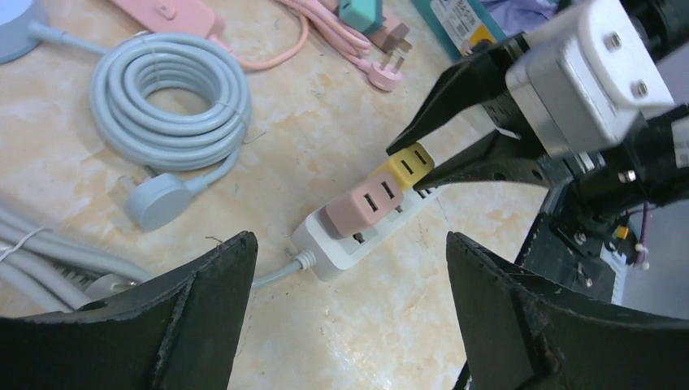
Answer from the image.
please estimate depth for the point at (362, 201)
Measured from the camera, the point at (362, 201) is 22.1 centimeters away.
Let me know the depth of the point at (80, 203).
Measured from the camera, the point at (80, 203) is 22.2 centimeters away.
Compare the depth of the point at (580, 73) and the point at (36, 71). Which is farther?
Checking the point at (580, 73) against the point at (36, 71), the farther from the camera turns out to be the point at (36, 71).
